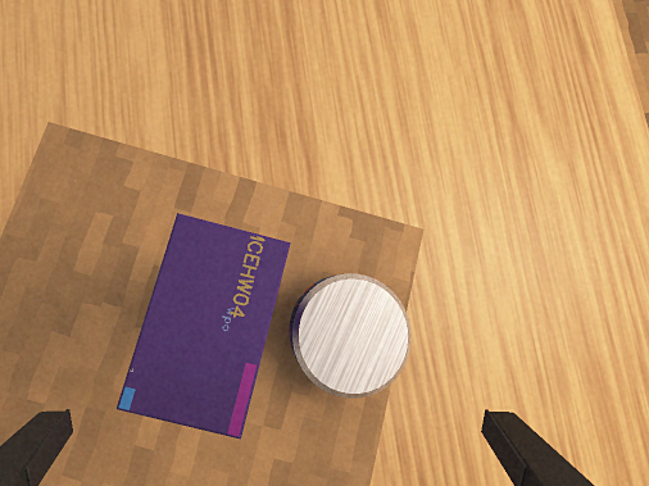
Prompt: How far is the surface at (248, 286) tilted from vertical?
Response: 90°.

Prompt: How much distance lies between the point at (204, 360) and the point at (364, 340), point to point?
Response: 18 cm.

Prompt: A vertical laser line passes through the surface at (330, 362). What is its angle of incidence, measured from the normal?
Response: 0°.

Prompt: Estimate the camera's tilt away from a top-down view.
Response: 12°.

